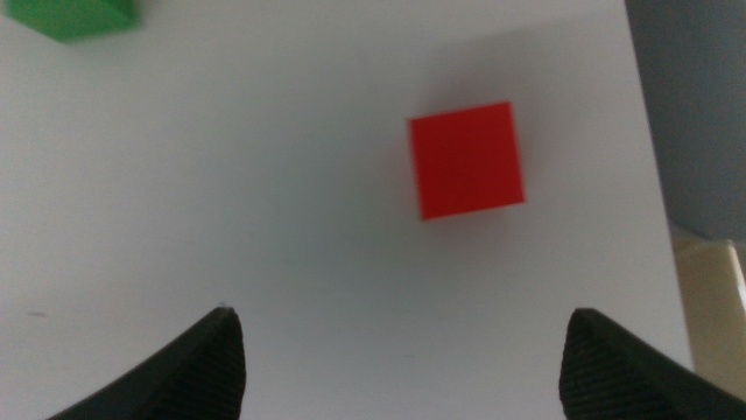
The span of the red cube at (x=466, y=160) from edge to edge is 1.9 inches.
Judging by eye, the red cube at (x=466, y=160) is 9.5 inches from the camera.
